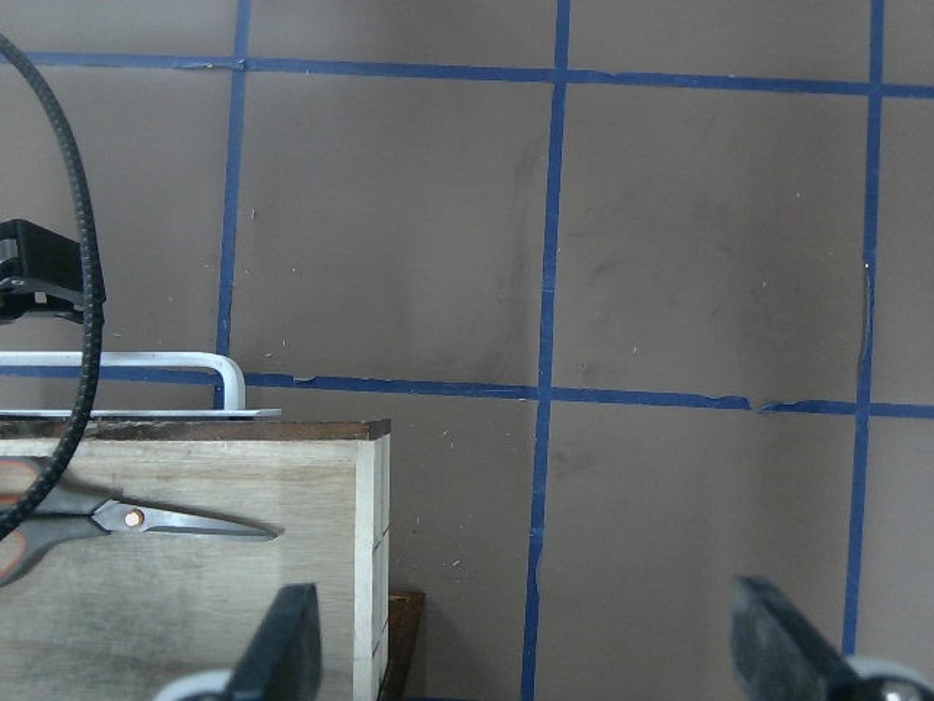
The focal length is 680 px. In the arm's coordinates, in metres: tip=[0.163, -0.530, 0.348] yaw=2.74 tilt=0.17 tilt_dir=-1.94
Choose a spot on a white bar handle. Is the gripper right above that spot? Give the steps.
White bar handle: at (231, 378)
Going straight down, the gripper lands at: (494, 460)
Offset right in the picture: about -0.176 m
Offset up in the picture: about 0.063 m
Picture right, in the arm's axes = (cos(yaw), sin(yaw)) = (cos(2.74), sin(2.74)) = (-0.920, 0.391)
Picture up, in the arm's axes = (-sin(yaw), cos(yaw)) = (-0.391, -0.920)
Move = offset right * picture right + offset up * picture up = -0.176 * (-0.920, 0.391) + 0.063 * (-0.391, -0.920) = (0.137, -0.127) m
New position = tip + move = (0.163, -0.530) + (0.137, -0.127) = (0.300, -0.657) m
Length of the move = sqrt(0.137^2 + (-0.127)^2) = 0.187 m
Lined up (within 0.02 m)? 0.187 >= 0.02, so no
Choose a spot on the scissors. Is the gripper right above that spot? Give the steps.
Scissors: at (76, 510)
Going straight down, the gripper lands at: (494, 460)
Offset right in the picture: about -0.231 m
Offset up in the picture: about -0.009 m
Picture right, in the arm's axes = (cos(yaw), sin(yaw)) = (cos(2.74), sin(2.74)) = (-0.920, 0.391)
Picture up, in the arm's axes = (-sin(yaw), cos(yaw)) = (-0.391, -0.920)
Move = offset right * picture right + offset up * picture up = -0.231 * (-0.920, 0.391) + (-0.009) * (-0.391, -0.920) = (0.216, -0.082) m
New position = tip + move = (0.163, -0.530) + (0.216, -0.082) = (0.379, -0.612) m
Length of the move = sqrt(0.216^2 + (-0.082)^2) = 0.231 m
Lined up (within 0.02 m)? 0.231 >= 0.02, so no
